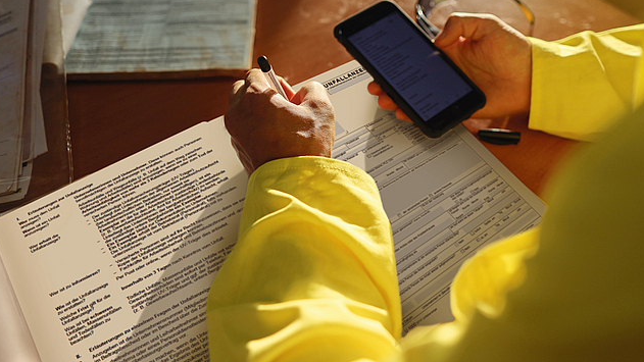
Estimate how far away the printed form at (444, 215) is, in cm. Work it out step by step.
Opposite edges: (350, 61), (453, 319)
Actual size ~ 29.1 cm
Size in the image = sqrt((453 - 350)**2 + (319 - 61)**2) = 278 px
Focal length ~ 450 px
Distance from the camera = focal length * actual size / size in the image = 450 * 29.1 / 278 = 47.1 cm
